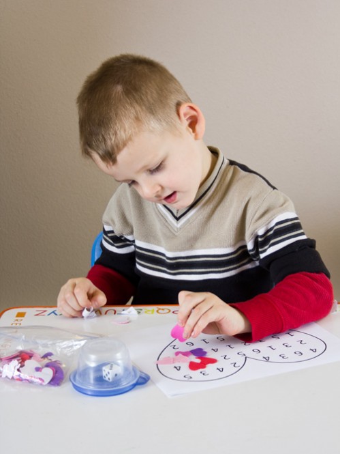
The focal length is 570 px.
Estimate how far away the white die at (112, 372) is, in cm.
60.2
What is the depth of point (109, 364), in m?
0.612
